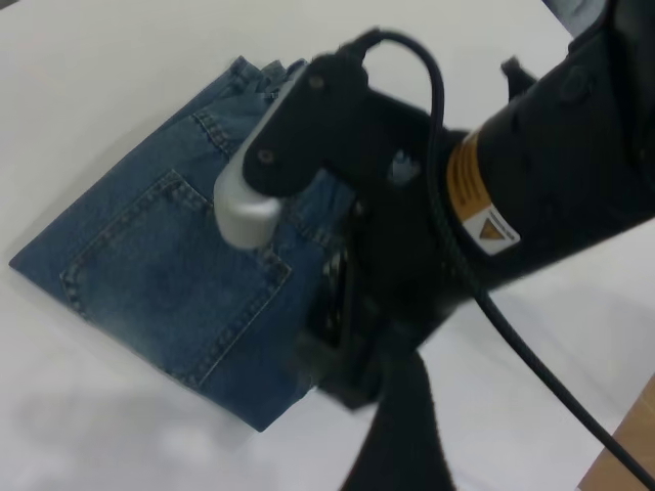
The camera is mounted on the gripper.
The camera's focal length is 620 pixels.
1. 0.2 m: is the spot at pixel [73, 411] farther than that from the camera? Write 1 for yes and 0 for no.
1
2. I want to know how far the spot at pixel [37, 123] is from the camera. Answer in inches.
14.7 in
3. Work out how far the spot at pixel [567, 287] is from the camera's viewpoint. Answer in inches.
19.8 in
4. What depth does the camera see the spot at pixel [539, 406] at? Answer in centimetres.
47.0 cm
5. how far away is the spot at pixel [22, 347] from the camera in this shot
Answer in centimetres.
35.3 cm
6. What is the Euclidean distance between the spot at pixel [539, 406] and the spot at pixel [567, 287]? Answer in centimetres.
9.9 cm
